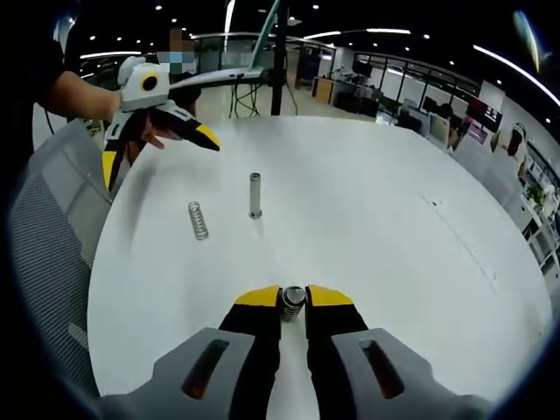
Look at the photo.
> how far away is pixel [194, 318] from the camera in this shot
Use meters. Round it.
approximately 0.13 meters
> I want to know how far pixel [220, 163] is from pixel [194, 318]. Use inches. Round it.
approximately 10 inches
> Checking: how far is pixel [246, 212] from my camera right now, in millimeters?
approximately 230 millimeters
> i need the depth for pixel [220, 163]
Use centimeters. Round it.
approximately 31 centimeters
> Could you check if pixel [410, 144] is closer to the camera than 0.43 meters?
nope
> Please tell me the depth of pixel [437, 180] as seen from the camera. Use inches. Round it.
approximately 16 inches
